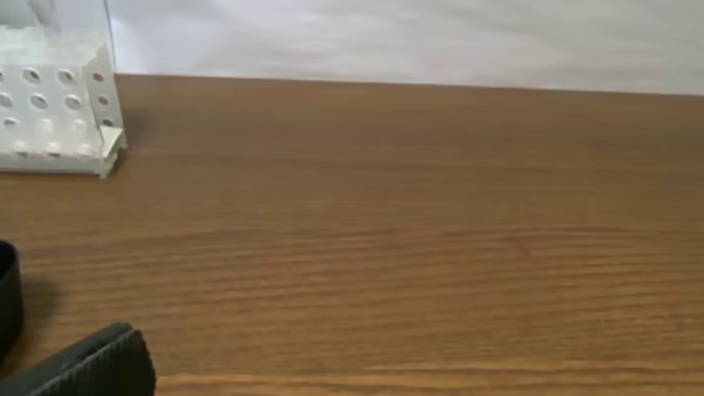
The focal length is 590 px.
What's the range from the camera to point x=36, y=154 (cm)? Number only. 45.9
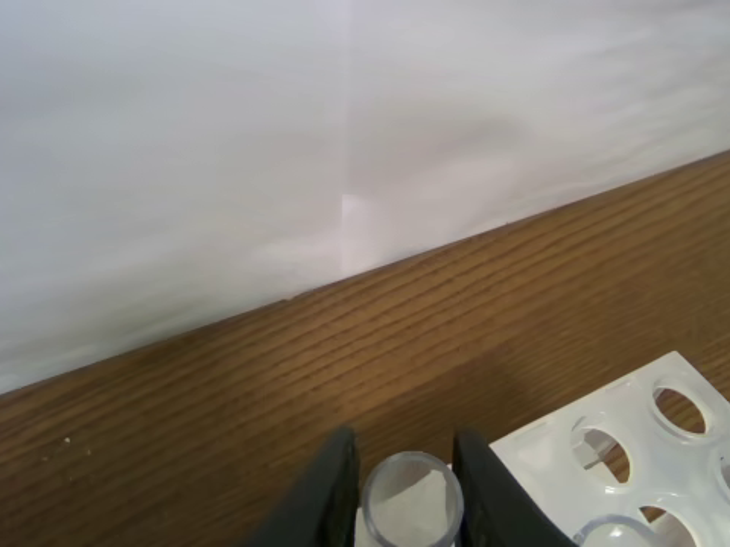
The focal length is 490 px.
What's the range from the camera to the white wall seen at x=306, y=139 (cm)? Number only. 21.4
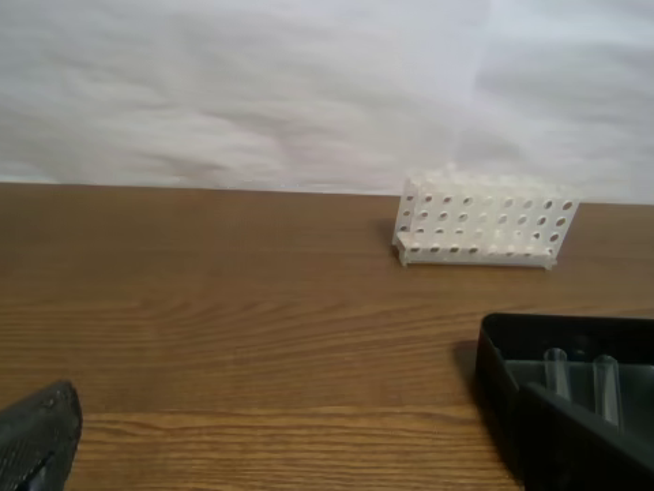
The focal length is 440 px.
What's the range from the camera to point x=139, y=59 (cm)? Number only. 51.9
